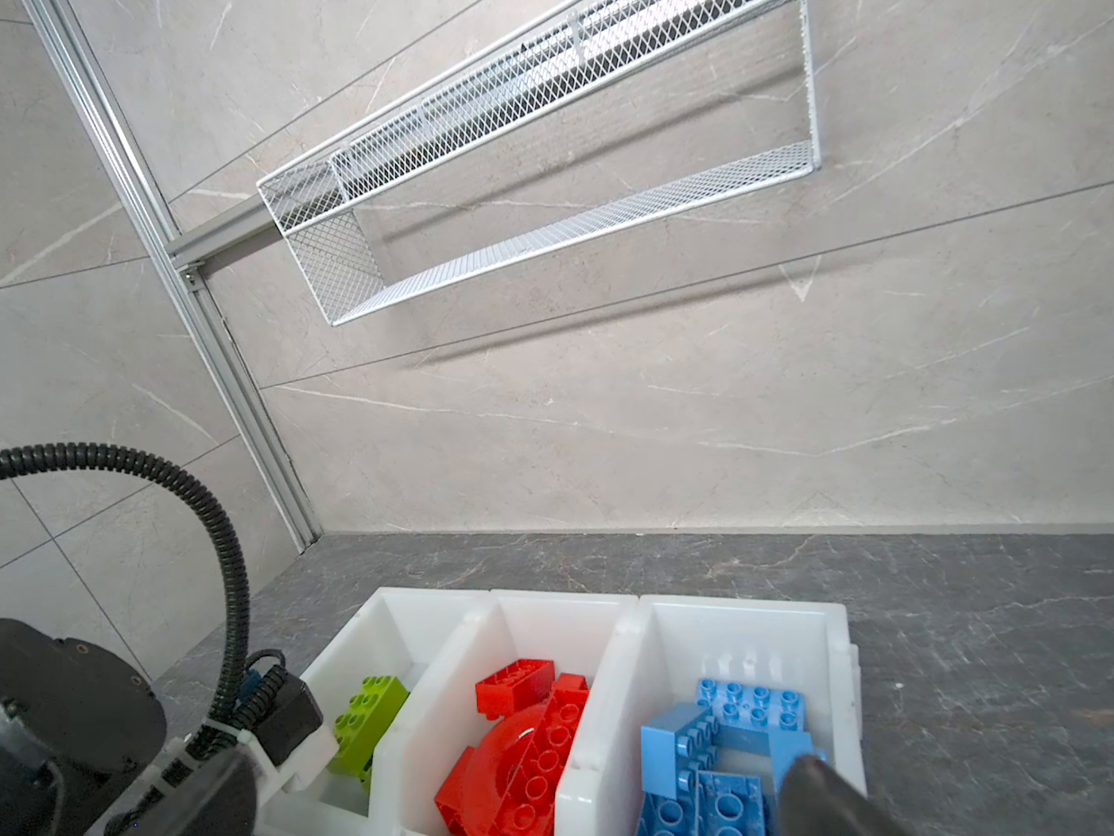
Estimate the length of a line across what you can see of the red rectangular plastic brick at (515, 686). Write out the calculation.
Real size ≈ 6.3 cm
Opposite edges: (477, 703), (553, 670)
Apparent size = √((553 − 477)² + (703 − 670)²) = 83 px
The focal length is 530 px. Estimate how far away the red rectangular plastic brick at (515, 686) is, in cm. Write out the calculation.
Distance from the camera = focal length × real size ÷ apparent size = 530 × 6.3 ÷ 83 = 40.2 cm
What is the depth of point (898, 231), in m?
0.395
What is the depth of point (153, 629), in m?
0.705
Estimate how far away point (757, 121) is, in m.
0.401
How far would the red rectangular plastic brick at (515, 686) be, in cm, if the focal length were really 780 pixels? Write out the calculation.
Distance from the camera = focal length × real size ÷ apparent size = 780 × 6.3 ÷ 83 = 59.2 cm
